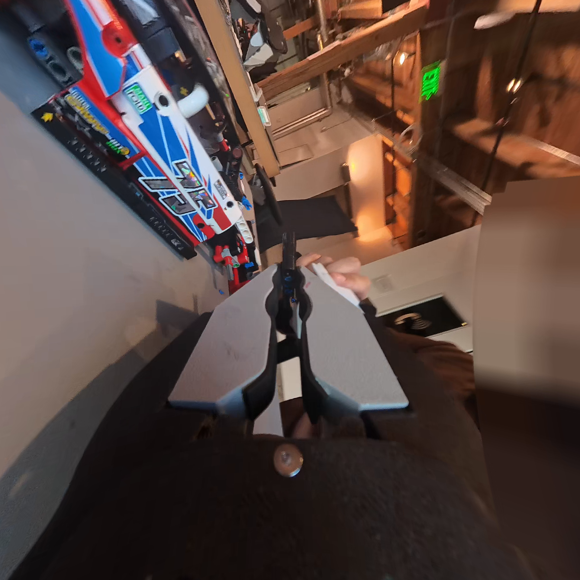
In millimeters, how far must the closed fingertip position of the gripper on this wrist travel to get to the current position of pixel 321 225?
1070

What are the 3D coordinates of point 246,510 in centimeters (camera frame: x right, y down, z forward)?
(-0.8, 3.9, 4.3)

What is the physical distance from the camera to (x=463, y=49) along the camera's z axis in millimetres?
3027

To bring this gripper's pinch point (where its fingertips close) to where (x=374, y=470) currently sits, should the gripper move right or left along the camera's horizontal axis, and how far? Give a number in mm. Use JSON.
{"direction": "right", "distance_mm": 17}

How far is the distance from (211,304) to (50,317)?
11.4cm

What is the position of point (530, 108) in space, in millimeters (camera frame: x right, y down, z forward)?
(2572, -1944, 2608)

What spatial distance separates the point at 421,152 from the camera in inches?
155.71

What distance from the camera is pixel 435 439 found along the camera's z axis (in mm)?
57

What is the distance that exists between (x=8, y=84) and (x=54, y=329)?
0.100 m

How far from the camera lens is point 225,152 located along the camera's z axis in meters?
0.205

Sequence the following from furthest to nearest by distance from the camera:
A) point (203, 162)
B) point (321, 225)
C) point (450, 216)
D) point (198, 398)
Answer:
point (450, 216) > point (321, 225) > point (203, 162) > point (198, 398)

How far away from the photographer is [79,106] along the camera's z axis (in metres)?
0.102

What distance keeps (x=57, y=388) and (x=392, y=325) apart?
3.033 meters

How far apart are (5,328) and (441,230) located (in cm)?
568.0

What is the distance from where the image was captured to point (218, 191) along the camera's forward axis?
160mm

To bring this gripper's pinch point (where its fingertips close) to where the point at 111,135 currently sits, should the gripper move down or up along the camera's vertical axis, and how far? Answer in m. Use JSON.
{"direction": "up", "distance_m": 0.057}

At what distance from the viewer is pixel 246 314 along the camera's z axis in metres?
0.095

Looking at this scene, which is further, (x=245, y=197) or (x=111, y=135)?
(x=245, y=197)

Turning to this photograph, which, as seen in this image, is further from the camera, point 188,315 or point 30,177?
point 188,315

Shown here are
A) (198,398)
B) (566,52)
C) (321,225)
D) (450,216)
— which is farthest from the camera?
(450,216)

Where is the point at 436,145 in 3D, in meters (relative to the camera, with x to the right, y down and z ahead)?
(2.320, -2.286, 3.841)

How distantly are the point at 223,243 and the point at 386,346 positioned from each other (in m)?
0.182

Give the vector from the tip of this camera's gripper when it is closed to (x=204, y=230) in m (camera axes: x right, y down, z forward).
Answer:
(-0.060, -0.027, 0.021)

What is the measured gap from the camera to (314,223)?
1.194 metres

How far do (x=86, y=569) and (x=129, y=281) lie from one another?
0.345 feet

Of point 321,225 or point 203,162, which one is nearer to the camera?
point 203,162

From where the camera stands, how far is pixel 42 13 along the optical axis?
10.2 centimetres
